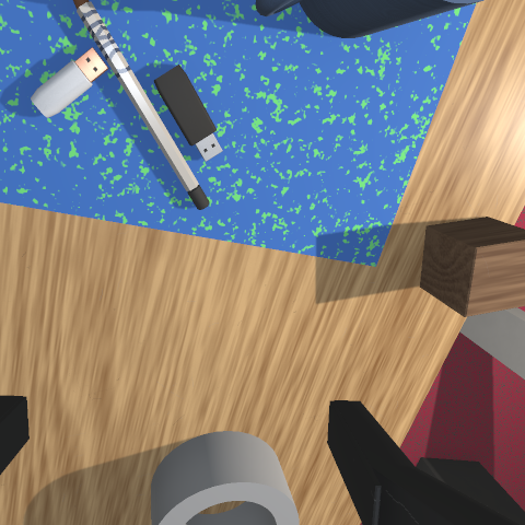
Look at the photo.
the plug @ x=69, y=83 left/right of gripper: left
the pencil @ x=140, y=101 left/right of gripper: left
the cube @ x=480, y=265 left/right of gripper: right
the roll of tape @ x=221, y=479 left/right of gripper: right
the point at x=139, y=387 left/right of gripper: left
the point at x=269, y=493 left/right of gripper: right
